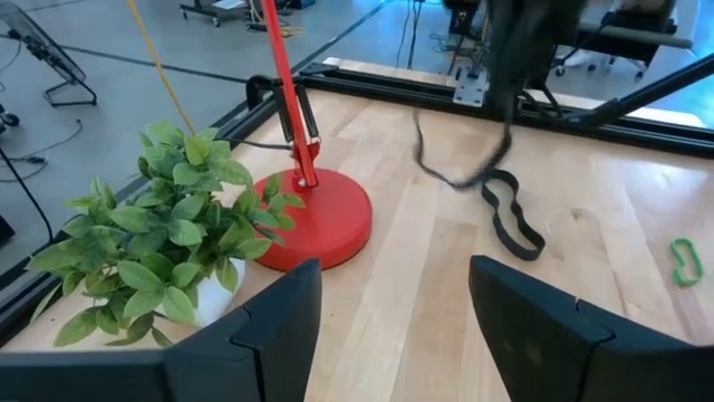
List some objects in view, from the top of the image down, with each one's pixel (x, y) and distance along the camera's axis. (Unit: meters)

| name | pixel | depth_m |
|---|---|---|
| red desk lamp | [335, 222] | 0.372 |
| black rubber band | [539, 242] | 0.385 |
| green potted plant | [177, 250] | 0.229 |

